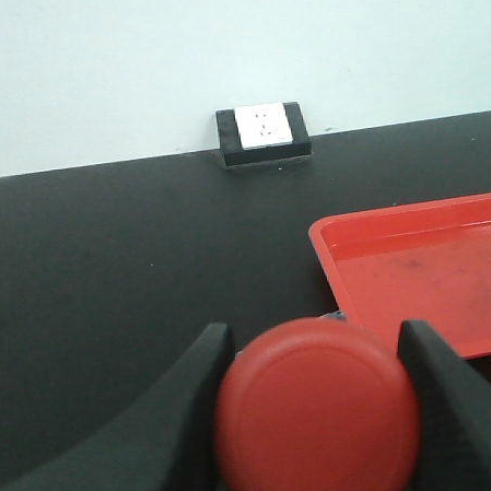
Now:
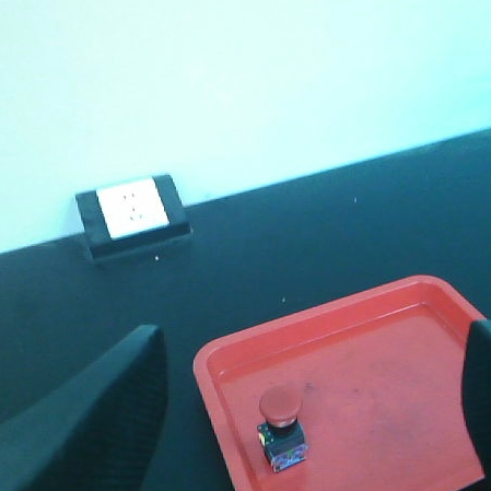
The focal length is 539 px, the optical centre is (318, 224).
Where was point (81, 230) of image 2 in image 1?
[216, 146]
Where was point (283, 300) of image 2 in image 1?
[394, 204]
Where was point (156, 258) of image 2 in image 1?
[280, 169]
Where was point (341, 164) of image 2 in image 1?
[460, 113]
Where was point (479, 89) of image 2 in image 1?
out of view
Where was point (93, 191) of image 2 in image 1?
[231, 110]
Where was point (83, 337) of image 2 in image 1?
[215, 215]
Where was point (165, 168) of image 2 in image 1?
[294, 98]
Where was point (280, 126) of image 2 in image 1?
[403, 66]
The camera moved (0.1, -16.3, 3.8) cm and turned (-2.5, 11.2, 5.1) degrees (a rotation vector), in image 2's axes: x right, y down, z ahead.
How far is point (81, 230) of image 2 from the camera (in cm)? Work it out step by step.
In image 1: (216, 146)
Lens distortion: small
Corrected for the turn = (216, 146) rotated by (2.5, -11.2, -5.1) degrees = (92, 131)
Parallax in y = 131 - 230 = -99 px
Pixels from centre = 131 - 224 = -93 px
Depth = (focal length · move down - pixels from centre · move ahead) / parallax = (539 · (-16.3) - (-93) · 3.8) / (-99) = (-8785.7 - (-353.4)) / (-99) = -8432.3 / (-99) = 85.2 cm
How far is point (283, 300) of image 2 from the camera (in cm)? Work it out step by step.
In image 1: (394, 204)
Lens distortion: small
Corrected for the turn = (394, 204) rotated by (2.5, -11.2, -5.1) degrees = (285, 179)
Parallax in y = 179 - 300 = -121 px
Pixels from centre = 179 - 224 = -45 px
Depth = (focal length · move down - pixels from centre · move ahead) / parallax = (539 · (-16.3) - (-45) · 3.8) / (-121) = (-8785.7 - (-171)) / (-121) = -8614.7 / (-121) = 71.2 cm
